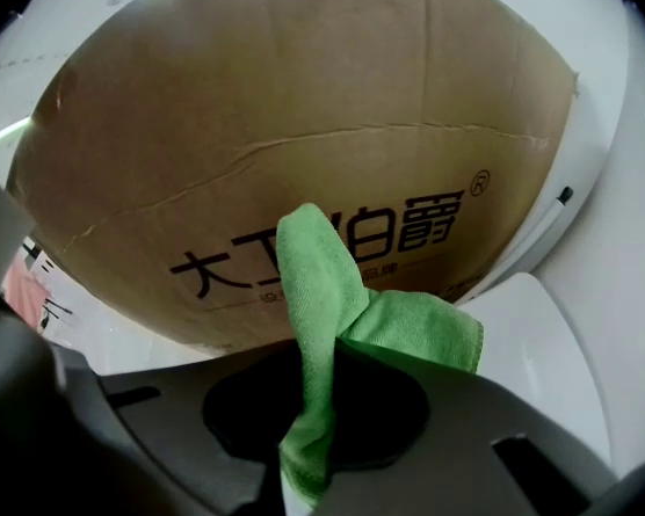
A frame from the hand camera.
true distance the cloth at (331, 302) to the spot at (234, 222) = 10.5 centimetres
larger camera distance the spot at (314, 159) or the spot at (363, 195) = The spot at (363, 195)
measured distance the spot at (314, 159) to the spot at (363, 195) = 5.3 centimetres
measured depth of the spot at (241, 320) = 25.5 centimetres
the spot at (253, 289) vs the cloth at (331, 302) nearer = The cloth at (331, 302)
